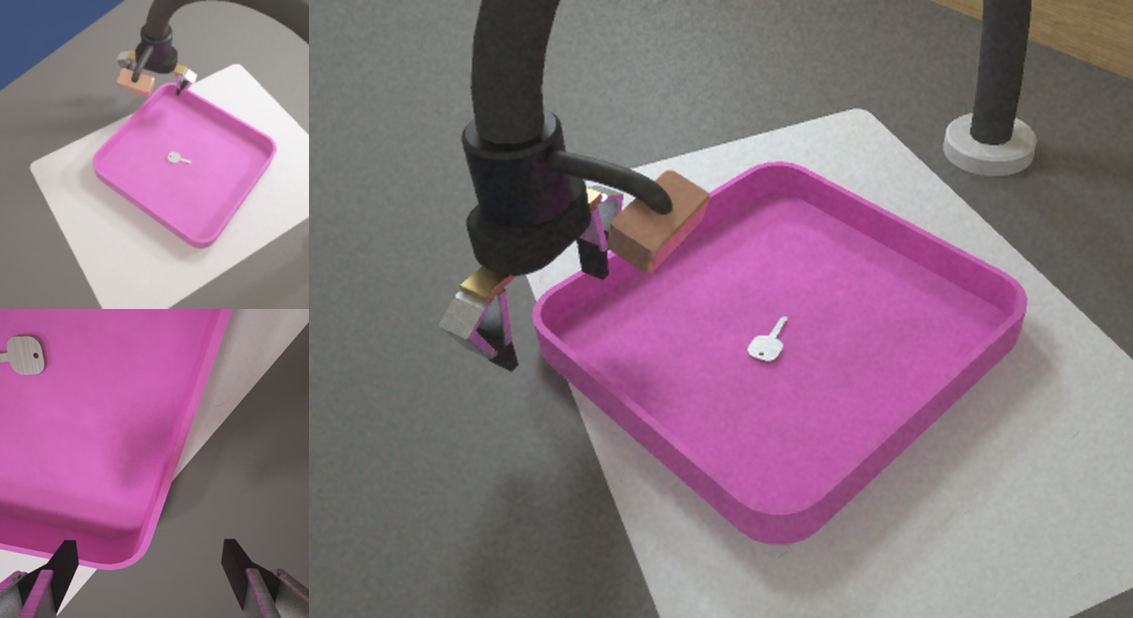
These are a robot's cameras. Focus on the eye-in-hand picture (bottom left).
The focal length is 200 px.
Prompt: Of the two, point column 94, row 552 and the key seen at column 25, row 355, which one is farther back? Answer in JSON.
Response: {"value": "point column 94, row 552"}

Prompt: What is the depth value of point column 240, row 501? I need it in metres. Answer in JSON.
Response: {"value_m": 0.204}

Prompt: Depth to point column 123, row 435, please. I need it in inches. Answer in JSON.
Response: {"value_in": 6.9}

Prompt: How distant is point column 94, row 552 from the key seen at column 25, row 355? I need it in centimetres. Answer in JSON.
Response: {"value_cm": 17.3}

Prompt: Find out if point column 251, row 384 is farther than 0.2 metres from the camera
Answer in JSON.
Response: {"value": false}

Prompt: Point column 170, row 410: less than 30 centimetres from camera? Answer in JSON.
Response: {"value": true}

